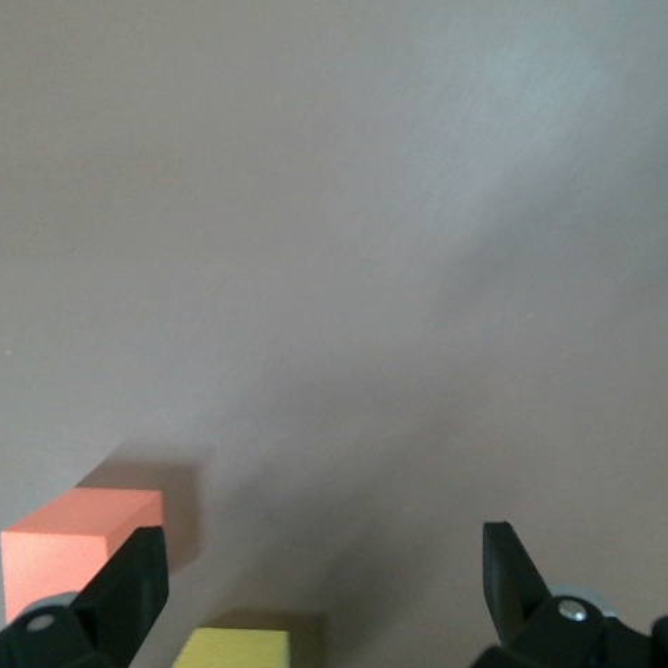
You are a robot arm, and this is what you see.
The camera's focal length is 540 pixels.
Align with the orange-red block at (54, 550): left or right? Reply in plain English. Relative to my fingers, the orange-red block at (54, 550) is on my left.
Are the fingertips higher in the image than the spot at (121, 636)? Yes.
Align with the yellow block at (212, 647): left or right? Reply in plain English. Relative to my fingers, the yellow block at (212, 647) is on my left.
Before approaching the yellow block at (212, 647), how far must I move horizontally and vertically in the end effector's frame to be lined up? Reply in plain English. In the gripper's frame, pointing the fingers straight at the yellow block at (212, 647) calls for a shift of 80 millimetres left and 149 millimetres down.
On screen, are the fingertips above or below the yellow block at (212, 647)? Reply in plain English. The fingertips appear above the yellow block at (212, 647) in the frame.
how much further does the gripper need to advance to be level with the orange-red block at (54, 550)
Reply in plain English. Looking down the gripper's axis, the fingertips are behind the orange-red block at (54, 550) by 110 millimetres.
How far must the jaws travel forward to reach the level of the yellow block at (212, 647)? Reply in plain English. Measured along the approach axis, the fingertips are short of the yellow block at (212, 647) by 148 millimetres.
